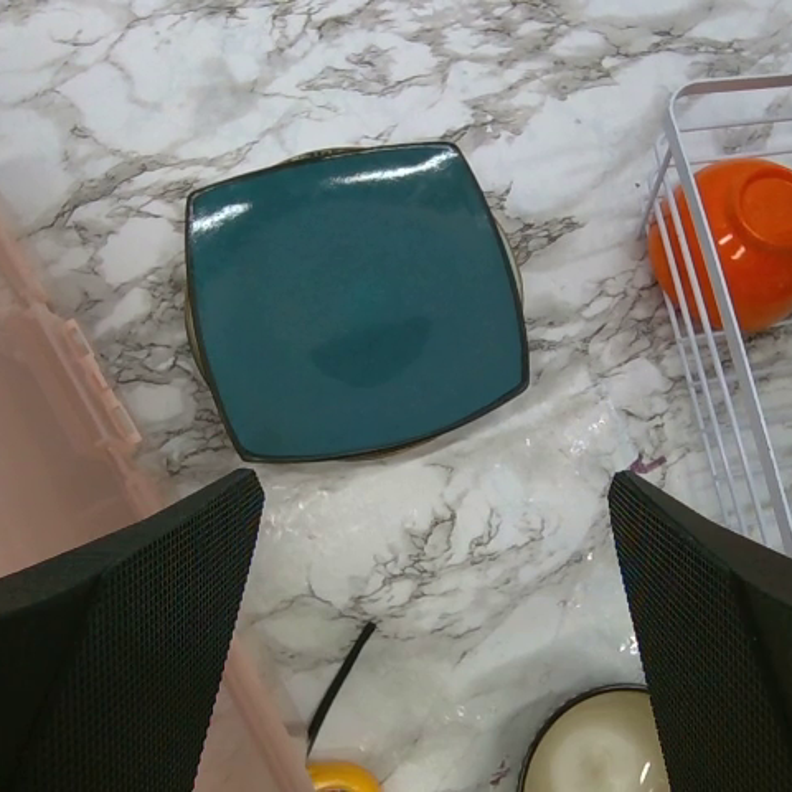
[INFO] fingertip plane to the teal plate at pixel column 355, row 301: 21 cm
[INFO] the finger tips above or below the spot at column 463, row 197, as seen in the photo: below
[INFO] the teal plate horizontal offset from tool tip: left by 6 cm
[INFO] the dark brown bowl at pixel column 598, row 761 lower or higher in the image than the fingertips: lower
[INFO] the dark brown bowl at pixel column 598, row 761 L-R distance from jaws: right by 9 cm
